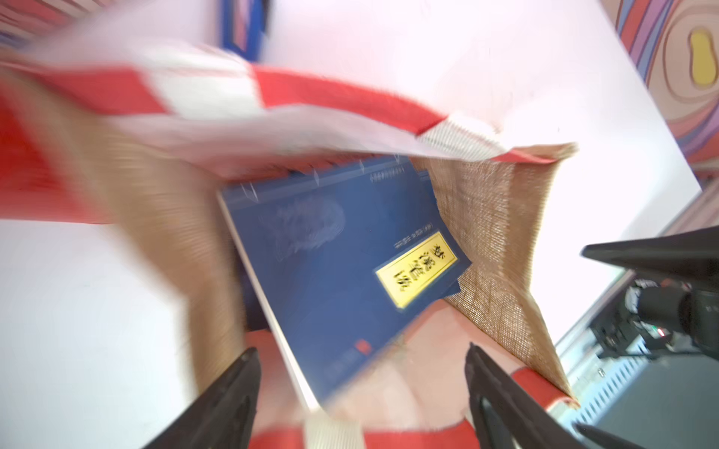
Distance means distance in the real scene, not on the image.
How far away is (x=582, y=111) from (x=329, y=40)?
439 mm

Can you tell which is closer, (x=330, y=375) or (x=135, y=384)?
(x=330, y=375)

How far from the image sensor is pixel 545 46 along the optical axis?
42.7cm

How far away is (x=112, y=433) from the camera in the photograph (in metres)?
0.29

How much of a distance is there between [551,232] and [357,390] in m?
0.40

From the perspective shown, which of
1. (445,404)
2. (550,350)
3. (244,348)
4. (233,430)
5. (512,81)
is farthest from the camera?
(512,81)

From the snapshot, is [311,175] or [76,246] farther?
[76,246]

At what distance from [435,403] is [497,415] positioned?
0.500ft

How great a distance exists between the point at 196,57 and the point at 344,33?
13.12 inches

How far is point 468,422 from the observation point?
19.1cm

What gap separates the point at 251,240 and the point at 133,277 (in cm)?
25.4

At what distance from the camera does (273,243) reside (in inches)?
6.45

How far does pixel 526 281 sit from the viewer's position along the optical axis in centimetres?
17.3

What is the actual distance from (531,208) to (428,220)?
0.322ft

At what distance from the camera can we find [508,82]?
0.41 metres

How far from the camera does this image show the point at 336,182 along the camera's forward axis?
0.670 ft

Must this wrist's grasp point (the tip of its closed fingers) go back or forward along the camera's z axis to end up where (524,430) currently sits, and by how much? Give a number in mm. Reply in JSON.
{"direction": "back", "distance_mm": 34}

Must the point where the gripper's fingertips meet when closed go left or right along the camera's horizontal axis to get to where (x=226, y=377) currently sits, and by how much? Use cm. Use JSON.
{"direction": "left", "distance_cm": 4.2}

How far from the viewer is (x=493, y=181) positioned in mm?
183

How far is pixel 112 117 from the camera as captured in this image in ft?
0.38

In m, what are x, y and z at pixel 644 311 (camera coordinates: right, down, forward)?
(0.449, 0.135, 0.397)

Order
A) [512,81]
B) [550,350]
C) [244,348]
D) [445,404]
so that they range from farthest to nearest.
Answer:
[512,81] → [445,404] → [550,350] → [244,348]

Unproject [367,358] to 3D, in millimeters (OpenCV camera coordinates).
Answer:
(4, 84, 164)

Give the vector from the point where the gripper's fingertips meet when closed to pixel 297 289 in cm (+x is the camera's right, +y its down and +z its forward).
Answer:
(-4.0, -0.9, 6.5)

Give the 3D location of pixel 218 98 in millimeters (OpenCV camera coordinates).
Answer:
(-66, -53, 117)

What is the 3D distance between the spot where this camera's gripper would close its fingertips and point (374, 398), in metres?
0.11

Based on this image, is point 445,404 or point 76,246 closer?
point 445,404
